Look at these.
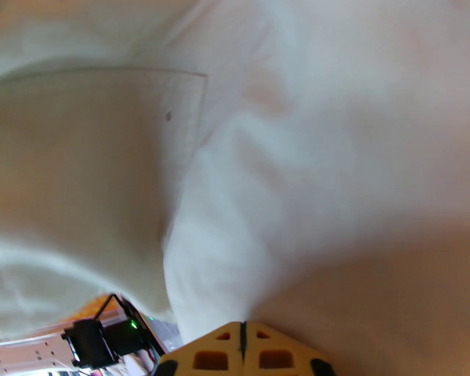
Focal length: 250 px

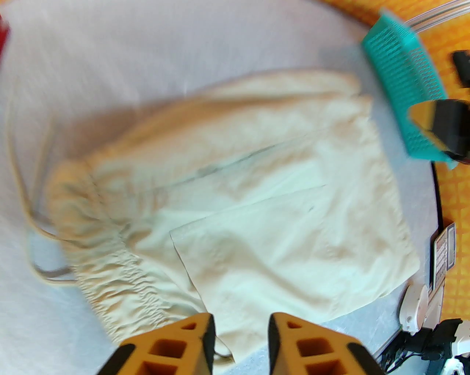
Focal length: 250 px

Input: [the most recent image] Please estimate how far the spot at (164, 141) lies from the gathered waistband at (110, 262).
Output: 109 millimetres
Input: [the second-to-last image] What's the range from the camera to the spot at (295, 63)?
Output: 73 millimetres
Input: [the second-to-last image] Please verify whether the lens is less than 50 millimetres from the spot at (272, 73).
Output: no
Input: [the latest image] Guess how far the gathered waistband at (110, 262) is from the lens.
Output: 175 millimetres
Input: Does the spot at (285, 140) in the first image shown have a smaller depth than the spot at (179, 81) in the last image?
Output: yes
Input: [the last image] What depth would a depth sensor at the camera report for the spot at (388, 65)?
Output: 358 millimetres
